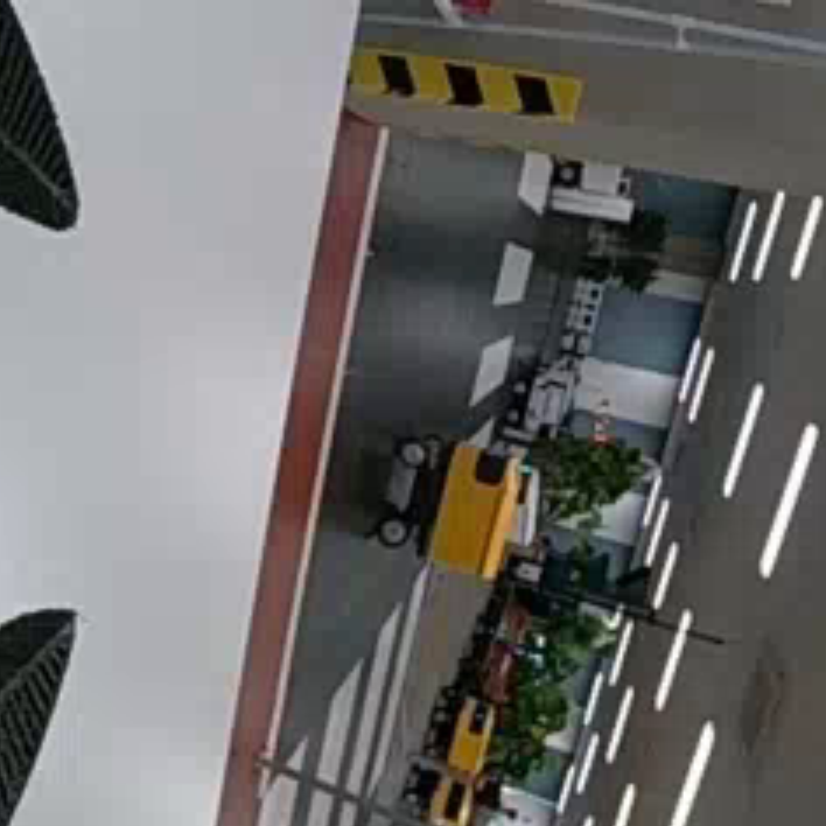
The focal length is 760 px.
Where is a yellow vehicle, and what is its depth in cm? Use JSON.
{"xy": [484, 477], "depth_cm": 434.5}
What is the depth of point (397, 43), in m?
2.00
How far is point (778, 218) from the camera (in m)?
9.27
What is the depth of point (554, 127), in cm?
216.3
